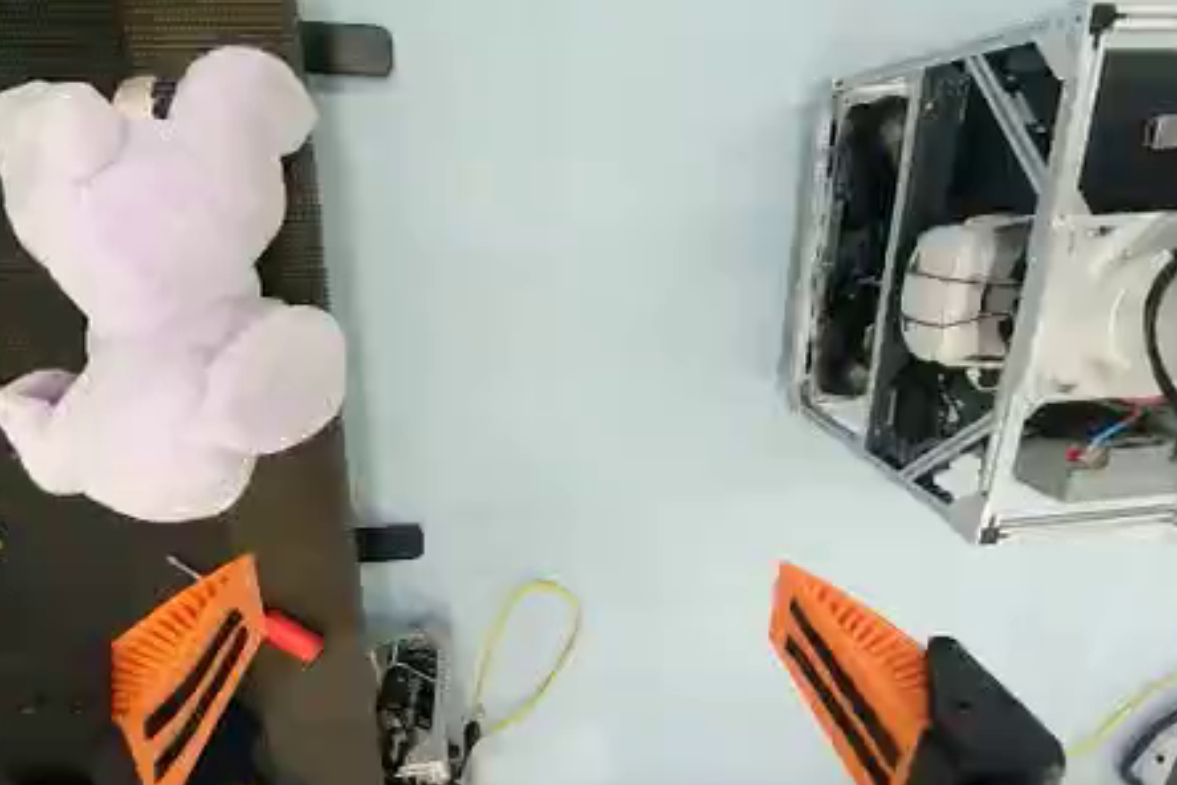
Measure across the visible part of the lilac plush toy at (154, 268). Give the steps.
Real size: about 26.3 cm
Opposite edges: (131, 87), (188, 521)
Size in the image = sqrt((188 - 131)^2 + (521 - 87)^2) = 438 px
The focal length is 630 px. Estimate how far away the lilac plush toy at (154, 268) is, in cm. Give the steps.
Depth = focal length * real size / size in the image = 630 * 26.3 / 438 = 37.8 cm
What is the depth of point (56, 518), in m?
0.56
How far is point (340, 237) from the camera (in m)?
1.08
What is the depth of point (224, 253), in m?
0.39
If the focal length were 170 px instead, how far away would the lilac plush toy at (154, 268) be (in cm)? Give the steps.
Depth = focal length * real size / size in the image = 170 * 26.3 / 438 = 10.2 cm
